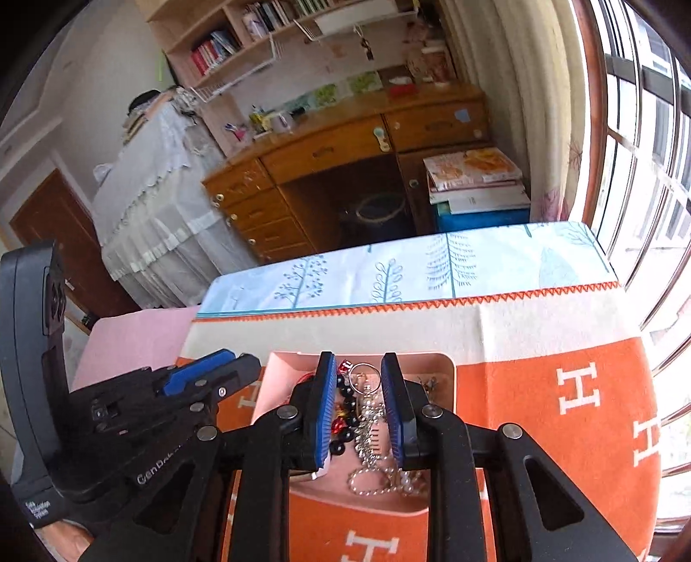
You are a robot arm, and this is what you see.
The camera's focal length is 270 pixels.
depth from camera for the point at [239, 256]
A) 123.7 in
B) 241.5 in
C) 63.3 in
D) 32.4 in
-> C
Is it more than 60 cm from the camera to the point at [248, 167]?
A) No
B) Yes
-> B
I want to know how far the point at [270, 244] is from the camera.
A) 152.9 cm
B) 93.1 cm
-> A
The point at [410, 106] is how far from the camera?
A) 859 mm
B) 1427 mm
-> A
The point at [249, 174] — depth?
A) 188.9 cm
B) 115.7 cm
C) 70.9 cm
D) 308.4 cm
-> B
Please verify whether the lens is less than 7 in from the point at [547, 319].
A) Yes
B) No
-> B
